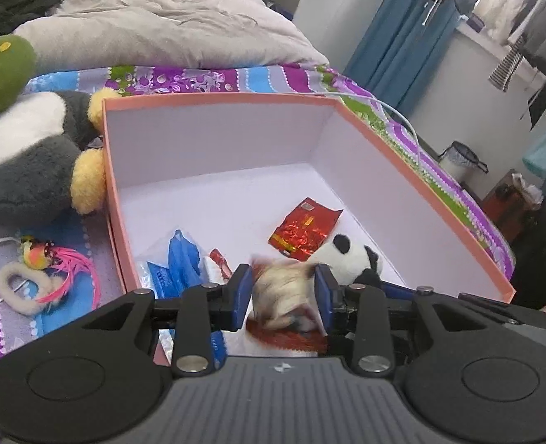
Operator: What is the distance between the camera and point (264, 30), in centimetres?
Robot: I'd say 75.3 cm.
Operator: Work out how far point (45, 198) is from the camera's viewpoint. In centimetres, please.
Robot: I'd say 20.6 cm.
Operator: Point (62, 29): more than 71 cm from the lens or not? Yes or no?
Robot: no
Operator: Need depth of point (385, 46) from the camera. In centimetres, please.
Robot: 190.1 cm.
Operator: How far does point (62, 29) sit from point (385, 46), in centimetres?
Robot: Roughly 217.9 cm in a straight line.
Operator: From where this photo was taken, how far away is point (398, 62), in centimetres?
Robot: That's 182.1 cm.
